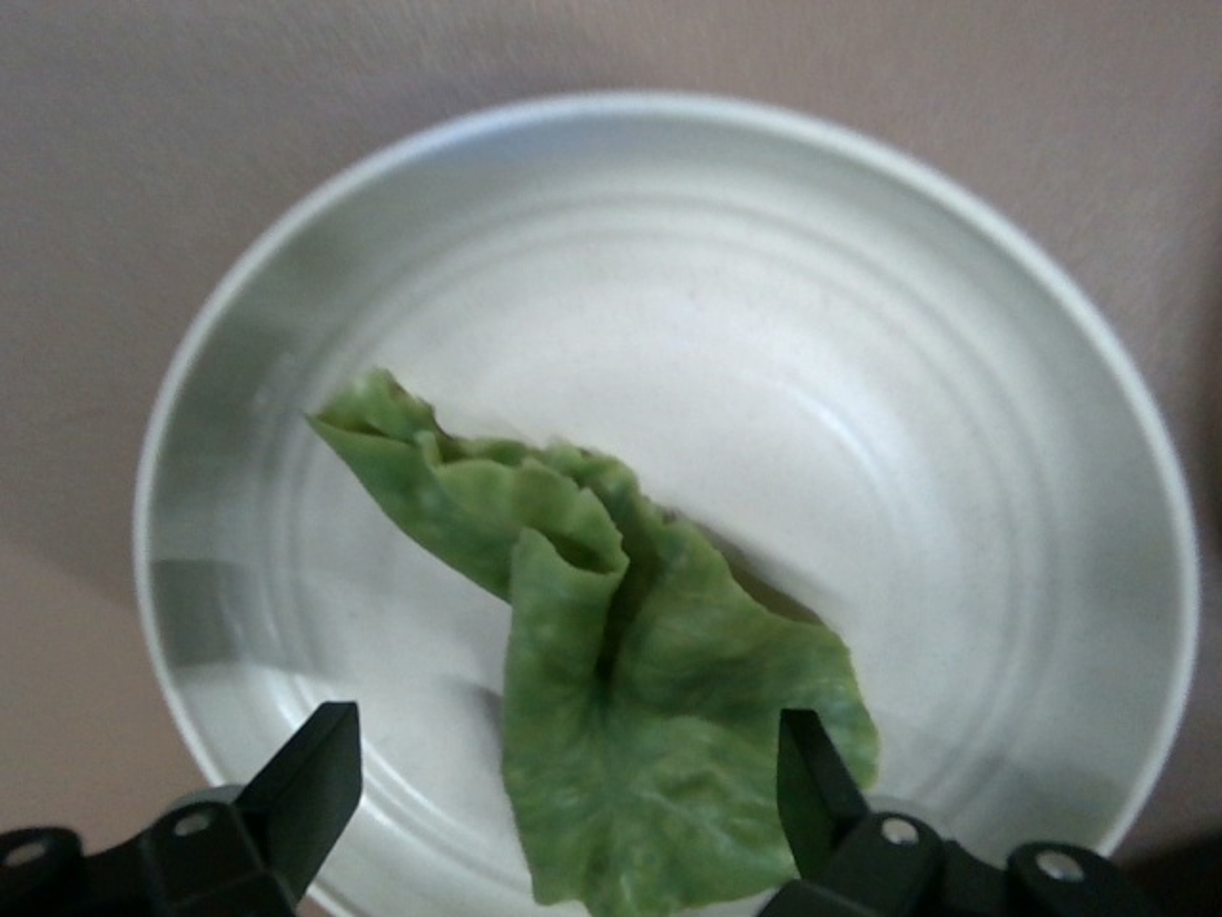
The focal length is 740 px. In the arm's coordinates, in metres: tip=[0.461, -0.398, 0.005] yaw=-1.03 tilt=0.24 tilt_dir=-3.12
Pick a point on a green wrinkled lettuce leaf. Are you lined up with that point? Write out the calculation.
Green wrinkled lettuce leaf: pixel (652, 677)
Where the gripper would land: (570, 746)
Error right in the picture ≈ 0.018 m
Error up in the picture ≈ 0.022 m
Picture right, in the arm's axes = (cos(yaw), sin(yaw)) = (cos(-1.03), sin(-1.03)) = (0.515, -0.857)
Picture up, in the arm's axes = (-sin(yaw), cos(yaw)) = (0.857, 0.515)
Move = error right × picture right + error up × picture up = 0.018 × (0.515, -0.857) + 0.022 × (0.857, 0.515) = (0.028, -0.004) m
Goal = tip + move = (0.461, -0.398) + (0.028, -0.004) = (0.489, -0.402) m
Distance to move = √(0.028² + (-0.004)²) = 0.028 m
Lined up (within 0.02 m)? 0.028 ≥ 0.02, so no
